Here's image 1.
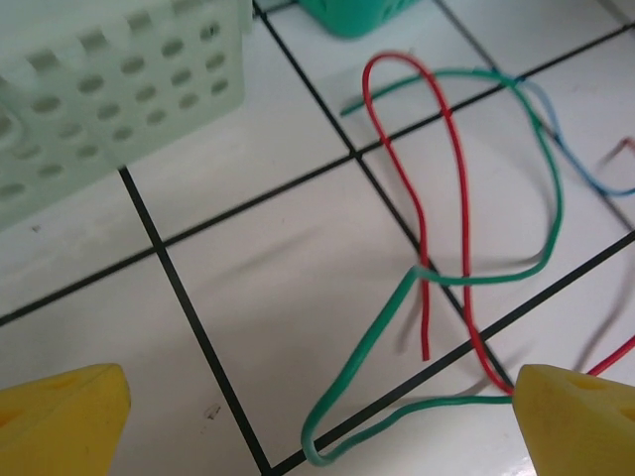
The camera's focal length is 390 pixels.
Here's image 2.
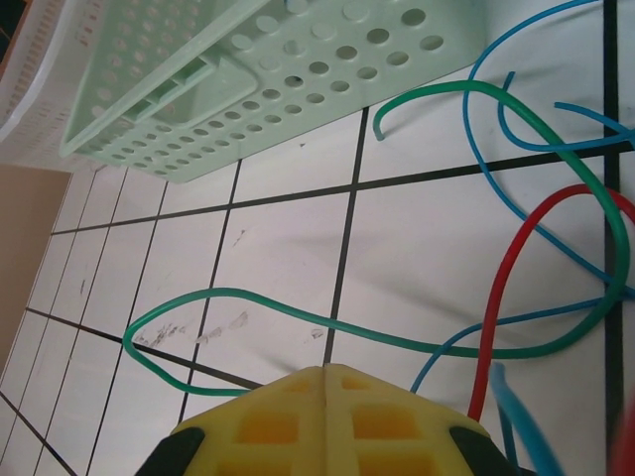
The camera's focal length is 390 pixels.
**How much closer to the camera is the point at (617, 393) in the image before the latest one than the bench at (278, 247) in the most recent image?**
136 millimeters.

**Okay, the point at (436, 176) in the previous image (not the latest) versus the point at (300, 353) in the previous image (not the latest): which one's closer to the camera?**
The point at (300, 353) in the previous image (not the latest).

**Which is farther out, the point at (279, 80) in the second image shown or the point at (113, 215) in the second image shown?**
The point at (113, 215) in the second image shown.

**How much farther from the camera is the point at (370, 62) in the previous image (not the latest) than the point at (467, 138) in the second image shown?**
43 millimeters.

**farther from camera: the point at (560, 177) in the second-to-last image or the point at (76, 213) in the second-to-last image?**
The point at (560, 177) in the second-to-last image.

